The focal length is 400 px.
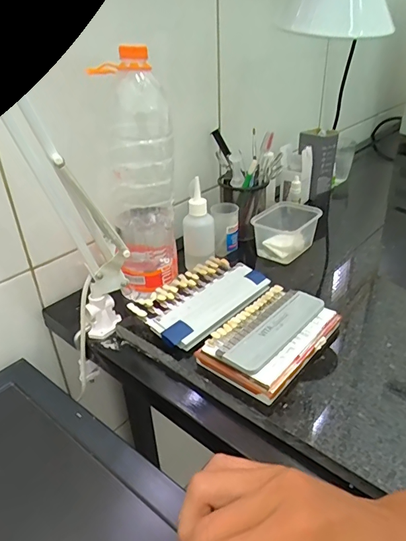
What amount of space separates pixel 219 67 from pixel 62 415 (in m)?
0.604

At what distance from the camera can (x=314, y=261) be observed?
46.72 inches

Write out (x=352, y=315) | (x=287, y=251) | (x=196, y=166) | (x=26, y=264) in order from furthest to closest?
(x=352, y=315), (x=196, y=166), (x=287, y=251), (x=26, y=264)

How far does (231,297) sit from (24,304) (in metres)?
0.287

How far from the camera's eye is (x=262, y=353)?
409mm

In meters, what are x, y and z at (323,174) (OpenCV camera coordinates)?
(0.259, -0.206, 0.868)

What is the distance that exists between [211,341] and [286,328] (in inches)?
3.35

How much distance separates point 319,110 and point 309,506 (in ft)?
3.283

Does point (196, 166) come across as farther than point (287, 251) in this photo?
Yes

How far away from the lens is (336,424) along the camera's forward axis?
36.6 cm

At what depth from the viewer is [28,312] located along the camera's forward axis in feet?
1.865

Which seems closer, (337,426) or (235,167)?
(337,426)

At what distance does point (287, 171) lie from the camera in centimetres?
82.0

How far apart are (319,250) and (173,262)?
2.346ft

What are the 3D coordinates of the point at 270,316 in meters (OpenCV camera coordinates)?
(0.076, 0.052, 0.458)

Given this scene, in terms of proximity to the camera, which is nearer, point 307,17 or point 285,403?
point 285,403

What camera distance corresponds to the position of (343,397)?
0.391 metres

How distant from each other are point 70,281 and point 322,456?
0.426 meters

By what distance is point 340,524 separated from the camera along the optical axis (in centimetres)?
20.5

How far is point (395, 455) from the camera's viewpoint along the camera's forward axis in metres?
0.338

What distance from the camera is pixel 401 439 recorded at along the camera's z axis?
0.350 m

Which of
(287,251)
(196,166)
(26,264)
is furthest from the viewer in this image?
(196,166)

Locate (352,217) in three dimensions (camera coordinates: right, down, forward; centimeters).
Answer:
(54.7, -19.2, 147.7)
